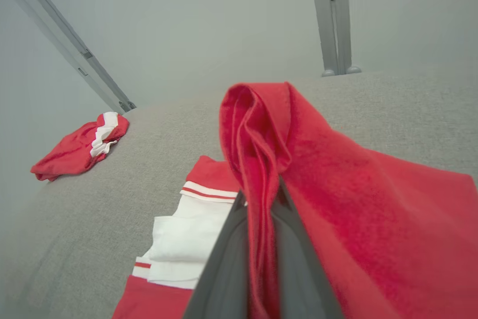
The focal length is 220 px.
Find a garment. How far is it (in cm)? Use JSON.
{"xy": [82, 148], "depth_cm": 44.3}
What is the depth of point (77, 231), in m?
0.30
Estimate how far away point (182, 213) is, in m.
0.23
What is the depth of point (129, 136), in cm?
45.2
